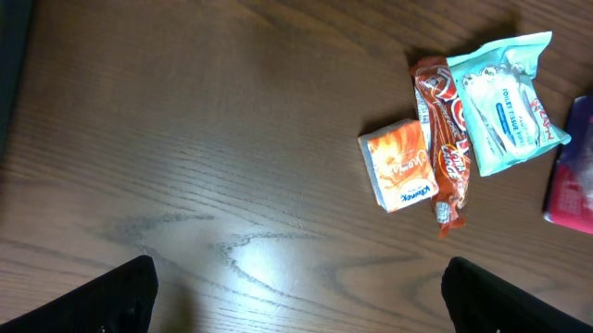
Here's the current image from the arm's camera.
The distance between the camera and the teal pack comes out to 0.257 m.
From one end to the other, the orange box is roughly 0.074 m.
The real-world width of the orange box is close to 0.053 m.
